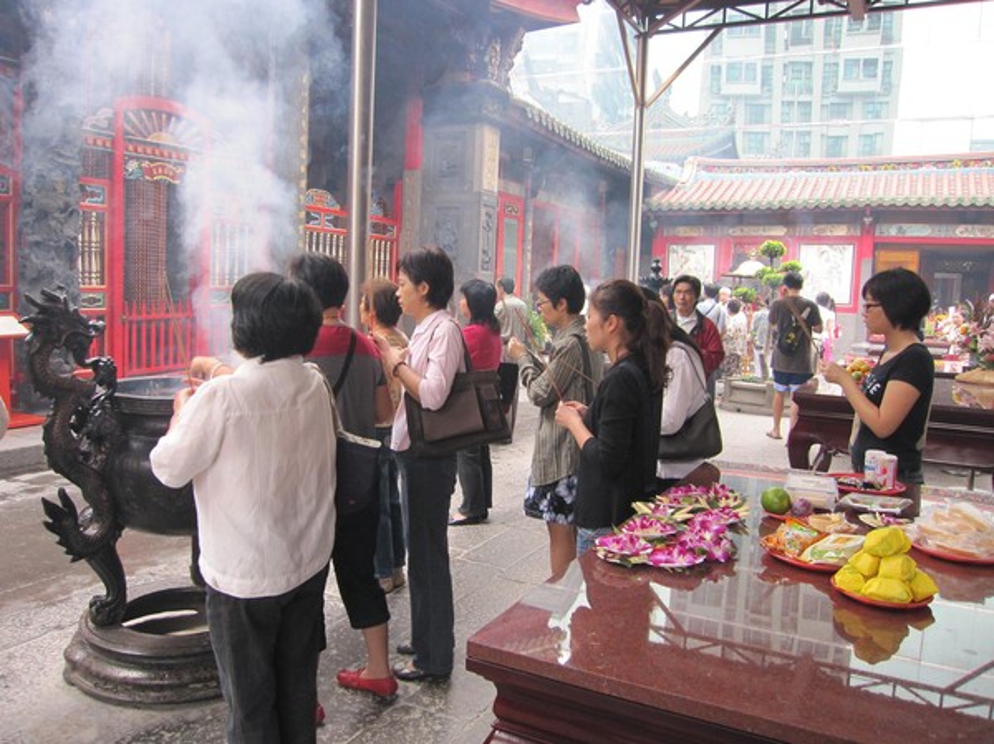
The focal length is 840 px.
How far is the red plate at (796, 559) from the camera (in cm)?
200.5
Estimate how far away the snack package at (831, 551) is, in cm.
203.7
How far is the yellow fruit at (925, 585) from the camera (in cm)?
183.3
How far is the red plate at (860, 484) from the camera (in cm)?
272.9
